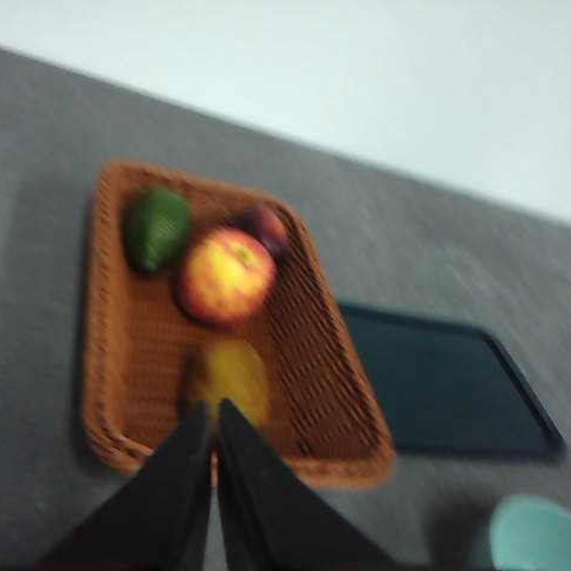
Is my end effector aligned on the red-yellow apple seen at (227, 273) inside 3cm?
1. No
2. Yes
1
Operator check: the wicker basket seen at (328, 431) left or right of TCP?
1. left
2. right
2
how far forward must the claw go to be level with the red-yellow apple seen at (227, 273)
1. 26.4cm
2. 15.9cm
1
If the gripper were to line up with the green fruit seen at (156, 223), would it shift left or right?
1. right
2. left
2
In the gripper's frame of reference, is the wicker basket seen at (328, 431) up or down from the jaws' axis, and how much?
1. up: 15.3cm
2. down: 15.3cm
2
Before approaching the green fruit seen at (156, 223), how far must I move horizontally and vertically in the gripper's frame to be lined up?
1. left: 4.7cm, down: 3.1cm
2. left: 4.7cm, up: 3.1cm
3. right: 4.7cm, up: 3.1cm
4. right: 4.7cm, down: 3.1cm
1
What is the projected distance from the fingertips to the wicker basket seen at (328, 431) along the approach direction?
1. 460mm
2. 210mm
2
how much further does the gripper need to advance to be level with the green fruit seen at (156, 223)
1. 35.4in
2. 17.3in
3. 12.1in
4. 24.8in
3
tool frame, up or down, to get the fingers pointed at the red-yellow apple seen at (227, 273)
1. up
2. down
2
